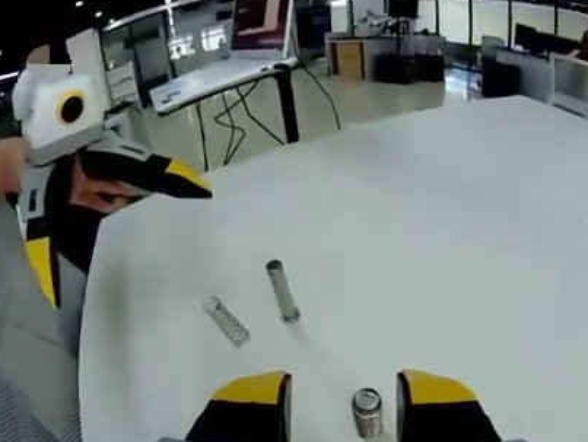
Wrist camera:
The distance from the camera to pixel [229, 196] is 44 cm.
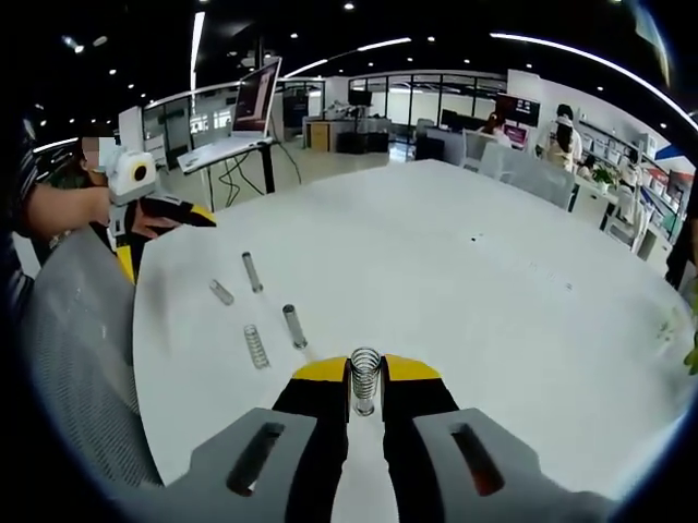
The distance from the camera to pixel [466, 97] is 376 cm.
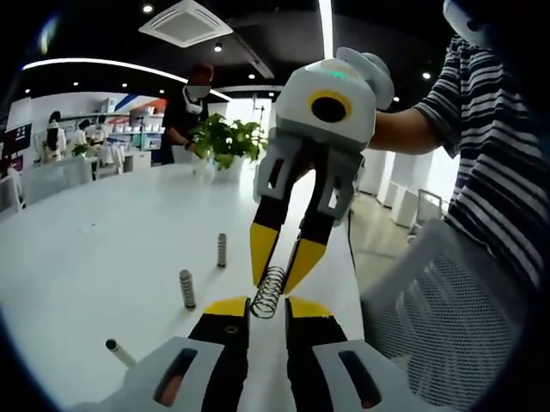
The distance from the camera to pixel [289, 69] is 357 cm.
